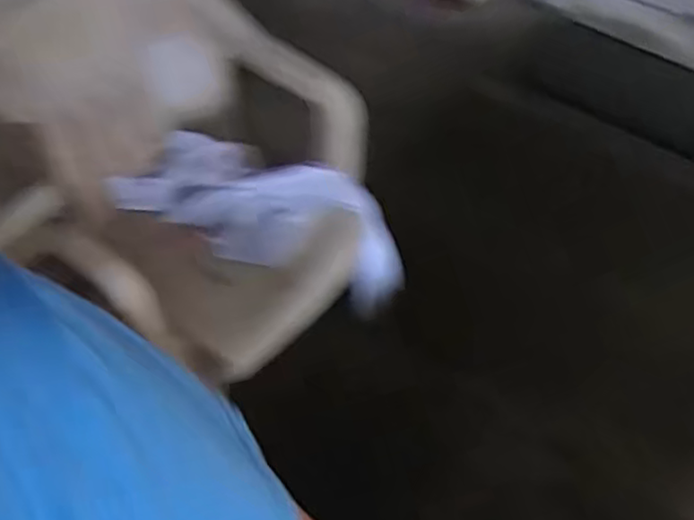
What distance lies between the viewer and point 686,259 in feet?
7.41

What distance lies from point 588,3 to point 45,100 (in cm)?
182.7

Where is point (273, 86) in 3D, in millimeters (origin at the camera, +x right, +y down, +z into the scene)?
(-126, -300, 1220)

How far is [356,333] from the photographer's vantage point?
234.9cm

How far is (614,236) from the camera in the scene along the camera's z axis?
234.7cm

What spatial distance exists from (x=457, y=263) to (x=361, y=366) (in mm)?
535

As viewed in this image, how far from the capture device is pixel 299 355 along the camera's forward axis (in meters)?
2.19

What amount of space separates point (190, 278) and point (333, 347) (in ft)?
3.56

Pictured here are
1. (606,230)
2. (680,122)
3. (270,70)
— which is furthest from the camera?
(606,230)

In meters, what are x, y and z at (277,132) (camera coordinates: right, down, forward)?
(-0.128, -0.236, 1.301)

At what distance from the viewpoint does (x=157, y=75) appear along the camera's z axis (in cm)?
125.1

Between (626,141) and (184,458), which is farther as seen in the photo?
(626,141)

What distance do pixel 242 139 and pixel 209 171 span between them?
116 millimetres

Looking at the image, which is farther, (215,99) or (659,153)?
(659,153)

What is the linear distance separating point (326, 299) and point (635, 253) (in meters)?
1.52

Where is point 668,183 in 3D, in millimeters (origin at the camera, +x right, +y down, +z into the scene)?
(1005, -240, 2207)

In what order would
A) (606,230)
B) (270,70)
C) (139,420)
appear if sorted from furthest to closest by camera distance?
(606,230) > (270,70) > (139,420)

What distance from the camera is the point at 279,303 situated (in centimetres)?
119.7

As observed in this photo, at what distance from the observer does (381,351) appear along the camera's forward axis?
2.33 m

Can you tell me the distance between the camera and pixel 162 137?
1.33 m

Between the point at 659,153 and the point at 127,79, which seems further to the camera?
the point at 659,153

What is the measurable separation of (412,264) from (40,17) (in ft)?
4.82

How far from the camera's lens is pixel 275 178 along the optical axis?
1.24m
